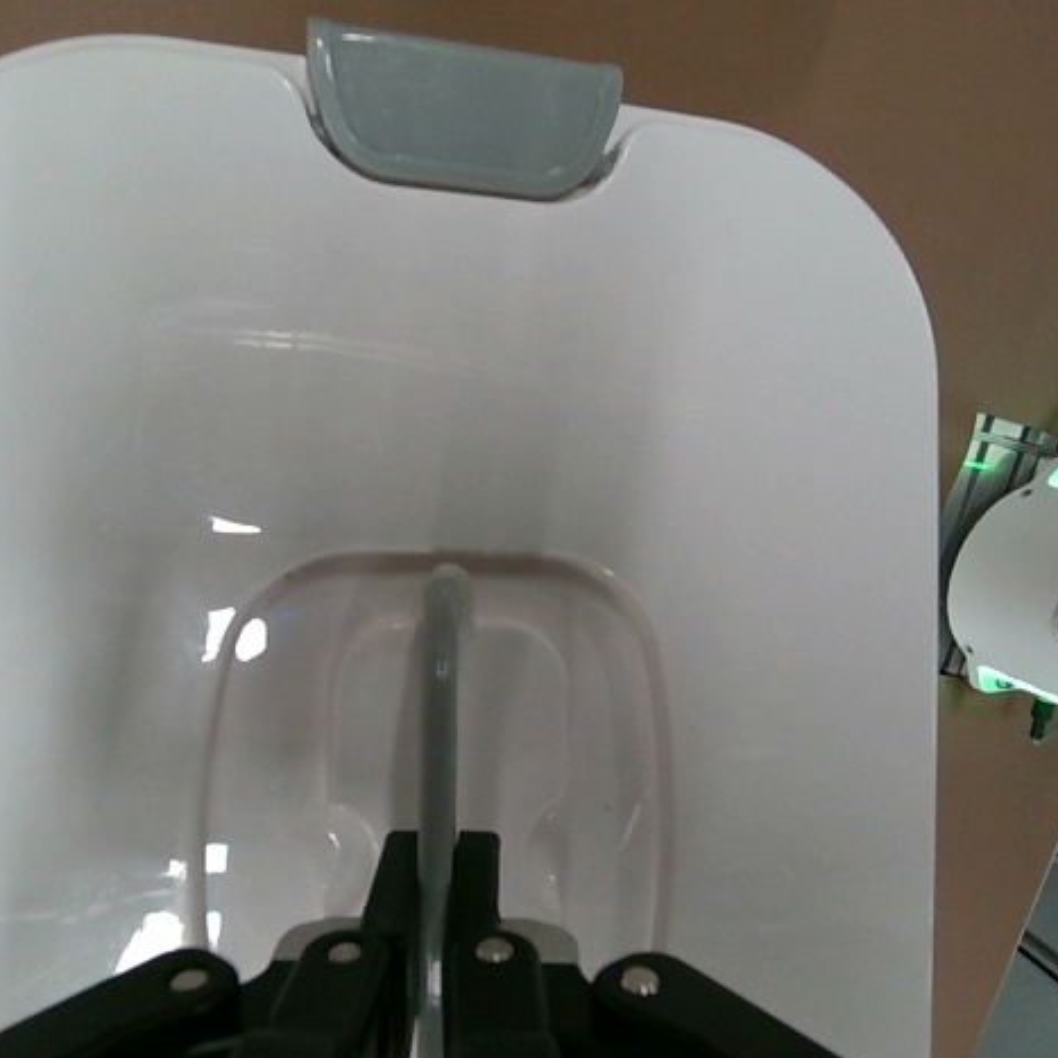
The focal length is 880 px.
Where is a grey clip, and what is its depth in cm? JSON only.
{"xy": [420, 112], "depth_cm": 16.3}
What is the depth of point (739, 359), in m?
0.185
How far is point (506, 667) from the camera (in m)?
0.197
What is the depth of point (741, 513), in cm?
19.2
